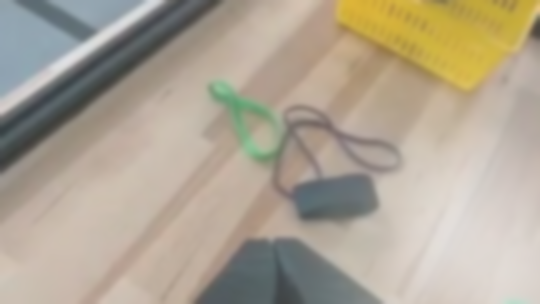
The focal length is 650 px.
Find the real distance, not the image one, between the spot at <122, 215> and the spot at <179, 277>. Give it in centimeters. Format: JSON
{"answer_cm": 5.1}
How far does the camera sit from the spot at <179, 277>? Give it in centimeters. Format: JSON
{"answer_cm": 34.8}
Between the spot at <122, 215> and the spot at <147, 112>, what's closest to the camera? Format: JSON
{"answer": "spot at <122, 215>"}
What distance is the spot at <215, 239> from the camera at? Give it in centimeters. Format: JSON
{"answer_cm": 37.1}
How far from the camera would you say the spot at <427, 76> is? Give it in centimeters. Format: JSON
{"answer_cm": 53.4}
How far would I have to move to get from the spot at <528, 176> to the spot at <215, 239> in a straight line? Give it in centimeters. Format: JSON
{"answer_cm": 24.7}
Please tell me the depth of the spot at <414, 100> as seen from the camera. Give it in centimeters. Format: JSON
{"answer_cm": 50.9}
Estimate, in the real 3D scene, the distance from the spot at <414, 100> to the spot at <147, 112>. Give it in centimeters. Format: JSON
{"answer_cm": 21.0}
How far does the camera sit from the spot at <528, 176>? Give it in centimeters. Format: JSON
{"answer_cm": 48.1}
